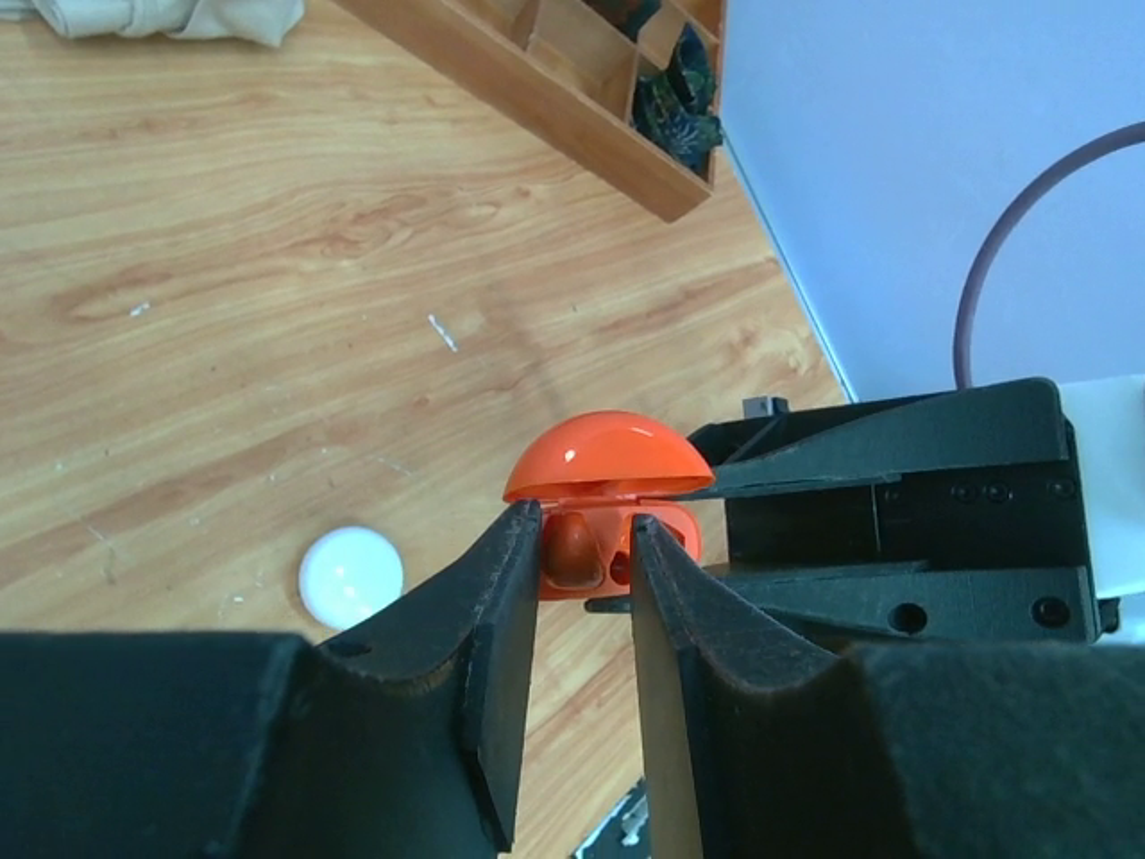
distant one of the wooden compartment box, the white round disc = the wooden compartment box
